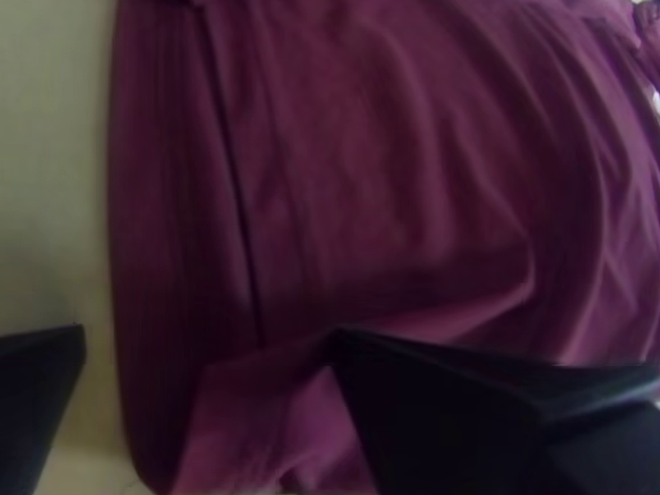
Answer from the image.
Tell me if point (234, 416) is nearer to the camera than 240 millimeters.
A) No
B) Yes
B
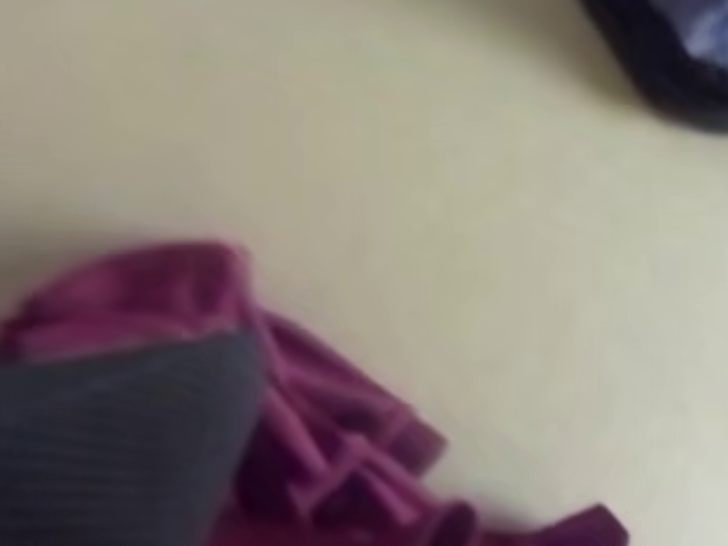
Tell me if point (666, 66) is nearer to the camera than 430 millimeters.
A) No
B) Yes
B
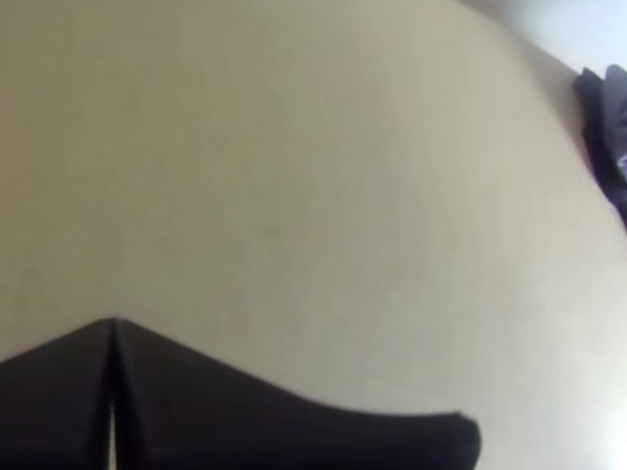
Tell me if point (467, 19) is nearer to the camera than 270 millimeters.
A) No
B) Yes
A
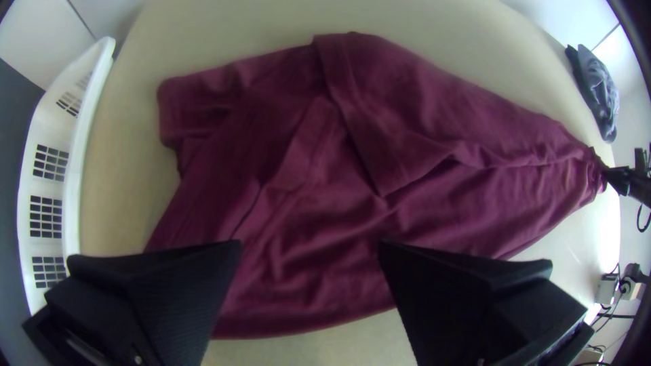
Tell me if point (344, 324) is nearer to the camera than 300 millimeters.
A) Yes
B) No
A
